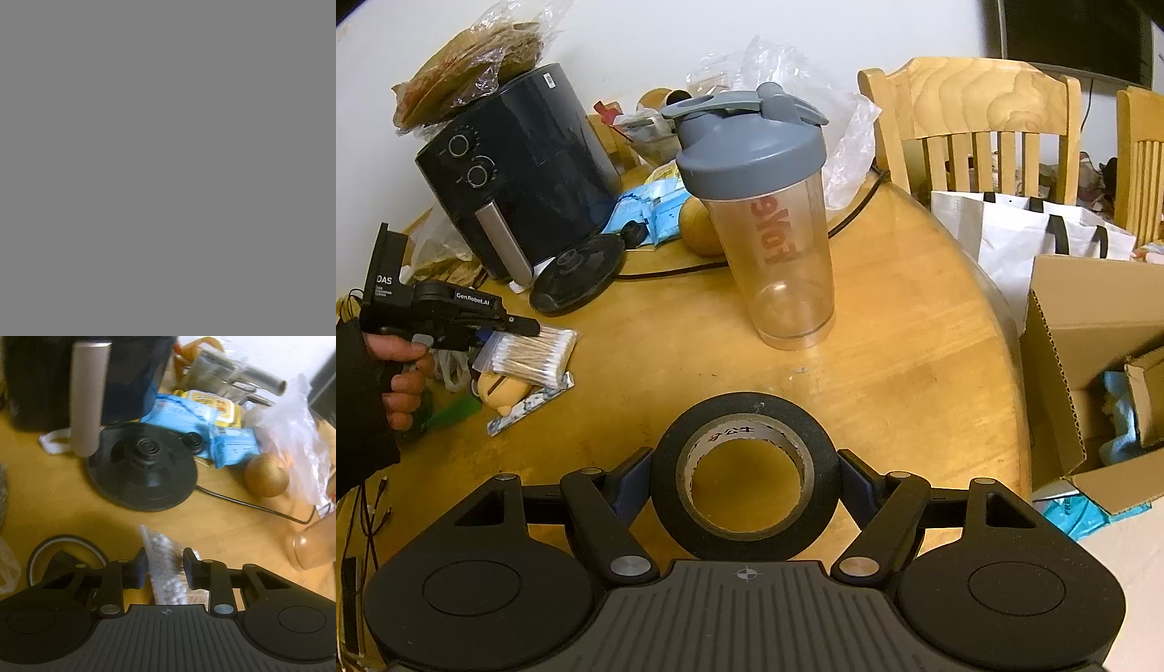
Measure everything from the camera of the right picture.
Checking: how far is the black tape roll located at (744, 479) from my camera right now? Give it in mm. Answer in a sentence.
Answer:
The depth is 262 millimetres.
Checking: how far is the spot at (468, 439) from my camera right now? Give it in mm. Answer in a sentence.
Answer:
The depth is 358 millimetres.
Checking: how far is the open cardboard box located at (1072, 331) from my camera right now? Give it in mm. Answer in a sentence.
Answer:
The depth is 359 millimetres.
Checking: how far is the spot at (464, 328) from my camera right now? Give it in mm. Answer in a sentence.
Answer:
The depth is 301 millimetres.
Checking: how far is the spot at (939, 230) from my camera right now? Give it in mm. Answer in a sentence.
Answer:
The depth is 385 millimetres.
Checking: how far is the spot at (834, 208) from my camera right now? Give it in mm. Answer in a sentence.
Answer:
The depth is 377 millimetres.
